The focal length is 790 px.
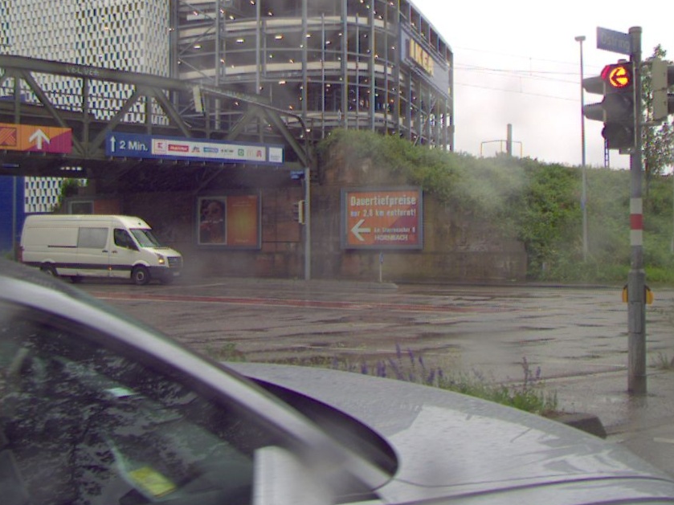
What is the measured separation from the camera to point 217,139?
119 ft

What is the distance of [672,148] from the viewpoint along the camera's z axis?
38.7 metres

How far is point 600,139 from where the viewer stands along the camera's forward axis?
810cm

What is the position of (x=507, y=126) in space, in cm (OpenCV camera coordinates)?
(972, -708, 4690)

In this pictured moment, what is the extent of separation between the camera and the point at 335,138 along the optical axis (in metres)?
38.9

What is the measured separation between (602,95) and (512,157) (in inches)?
1528

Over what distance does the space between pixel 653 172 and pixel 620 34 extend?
133ft

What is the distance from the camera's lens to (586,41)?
7.94m

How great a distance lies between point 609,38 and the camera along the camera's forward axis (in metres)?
7.89

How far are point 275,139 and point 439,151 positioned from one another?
28.6 feet

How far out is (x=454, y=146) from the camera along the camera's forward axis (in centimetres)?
4417

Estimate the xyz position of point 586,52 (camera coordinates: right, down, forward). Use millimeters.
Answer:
(2456, -1924, 8106)

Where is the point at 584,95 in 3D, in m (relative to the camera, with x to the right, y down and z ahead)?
(2.45, -1.51, 8.15)

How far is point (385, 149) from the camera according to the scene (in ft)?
125

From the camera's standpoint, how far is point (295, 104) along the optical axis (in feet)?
257
